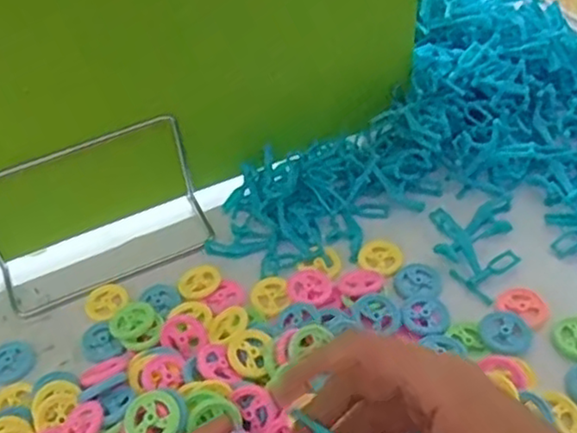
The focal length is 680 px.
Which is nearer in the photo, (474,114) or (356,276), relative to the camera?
(356,276)

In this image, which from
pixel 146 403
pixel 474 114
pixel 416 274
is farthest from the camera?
pixel 474 114

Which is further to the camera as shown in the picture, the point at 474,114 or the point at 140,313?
the point at 474,114

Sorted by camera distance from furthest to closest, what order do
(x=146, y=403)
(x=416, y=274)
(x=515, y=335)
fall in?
(x=416, y=274), (x=515, y=335), (x=146, y=403)

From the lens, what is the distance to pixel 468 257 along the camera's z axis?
453mm

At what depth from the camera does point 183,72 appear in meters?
0.534

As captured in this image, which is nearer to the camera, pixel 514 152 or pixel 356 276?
pixel 356 276

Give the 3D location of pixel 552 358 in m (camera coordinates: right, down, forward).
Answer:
(0.154, 0.083, 0.405)

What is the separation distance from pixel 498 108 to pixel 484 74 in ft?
0.090

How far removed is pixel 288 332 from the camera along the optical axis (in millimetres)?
406

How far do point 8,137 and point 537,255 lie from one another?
1.318 feet

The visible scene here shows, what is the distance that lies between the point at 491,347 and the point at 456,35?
0.880ft

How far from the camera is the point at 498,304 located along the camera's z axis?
436 mm

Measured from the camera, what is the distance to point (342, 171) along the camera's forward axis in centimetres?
50.4

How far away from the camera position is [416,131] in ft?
1.613

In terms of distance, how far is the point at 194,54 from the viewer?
0.529 m

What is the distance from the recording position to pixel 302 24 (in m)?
0.500

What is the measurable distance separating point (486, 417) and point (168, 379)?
19.7 cm

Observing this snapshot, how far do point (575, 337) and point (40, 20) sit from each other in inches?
17.32

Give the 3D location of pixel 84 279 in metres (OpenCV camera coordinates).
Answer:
(-0.146, 0.045, 0.478)

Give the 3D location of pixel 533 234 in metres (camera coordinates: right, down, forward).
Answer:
(0.167, 0.012, 0.473)

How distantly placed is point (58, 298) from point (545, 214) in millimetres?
345

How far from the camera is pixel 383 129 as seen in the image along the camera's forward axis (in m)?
0.545
